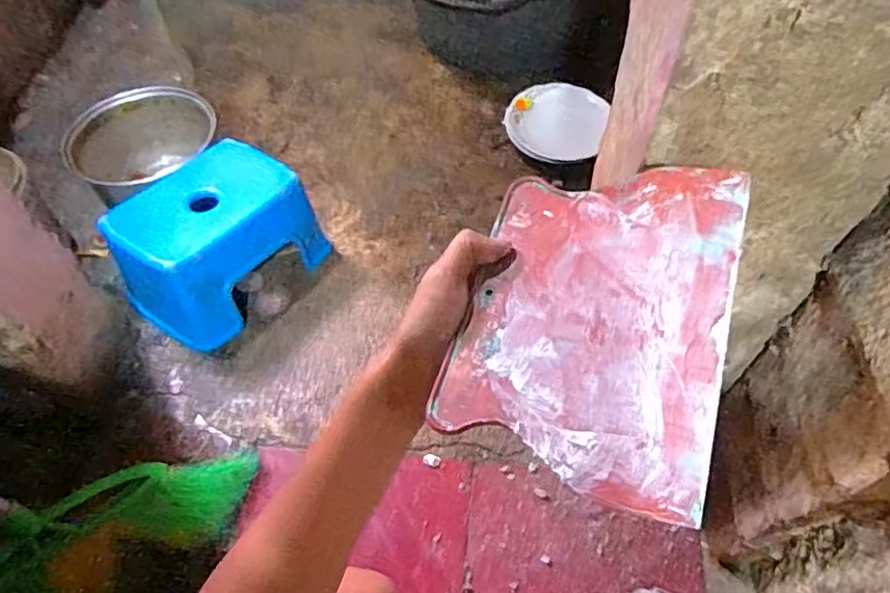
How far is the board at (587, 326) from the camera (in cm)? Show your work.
Endpoints: (665, 166), (616, 509)
Real size ≈ 19.2 cm
Size in the image = √((665 − 616)² + (509 − 166)²) = 346 px
Focal length ≈ 610 px
Distance from the camera = focal length × real size / size in the image = 610 × 19.2 / 346 = 33.8 cm
